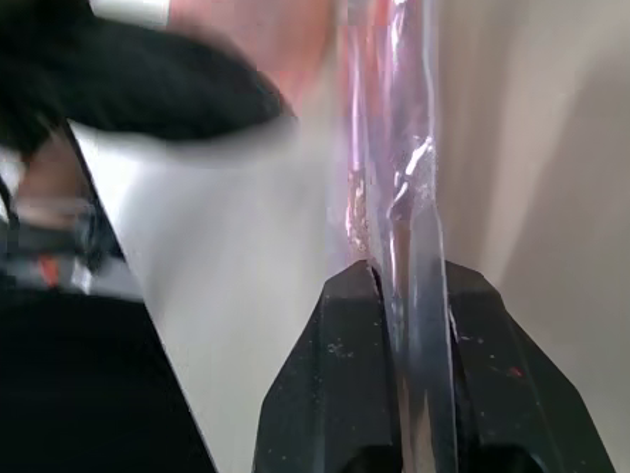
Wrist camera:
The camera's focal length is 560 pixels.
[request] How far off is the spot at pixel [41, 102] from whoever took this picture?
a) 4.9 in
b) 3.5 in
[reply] a)
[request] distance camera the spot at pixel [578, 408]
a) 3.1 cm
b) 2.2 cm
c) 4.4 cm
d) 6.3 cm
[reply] d)
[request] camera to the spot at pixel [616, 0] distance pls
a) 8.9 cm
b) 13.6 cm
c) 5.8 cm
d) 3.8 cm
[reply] a)
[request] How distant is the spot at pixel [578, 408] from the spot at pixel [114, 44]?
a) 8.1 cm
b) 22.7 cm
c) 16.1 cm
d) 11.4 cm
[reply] d)
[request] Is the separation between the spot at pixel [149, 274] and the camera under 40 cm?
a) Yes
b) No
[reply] a)
